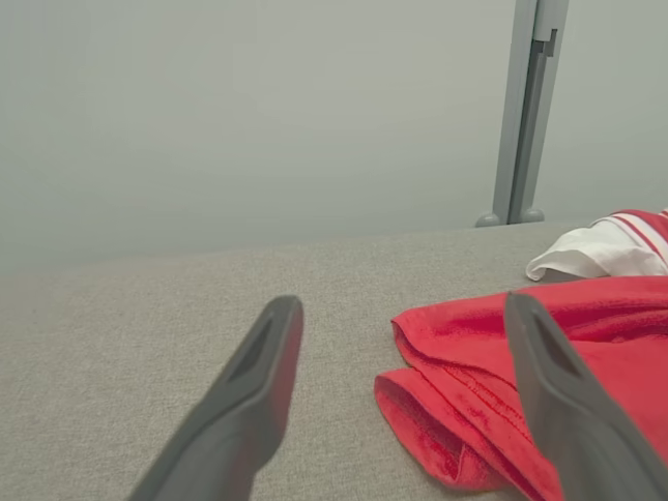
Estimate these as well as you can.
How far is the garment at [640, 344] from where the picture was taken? ~23.7 cm.
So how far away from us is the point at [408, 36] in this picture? ~63.3 cm.
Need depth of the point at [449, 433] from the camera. ~23.0 cm.
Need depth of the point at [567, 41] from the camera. ~65.3 cm.
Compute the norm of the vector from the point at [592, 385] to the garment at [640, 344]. ~20.2 cm.
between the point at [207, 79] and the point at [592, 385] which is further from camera The point at [207, 79].
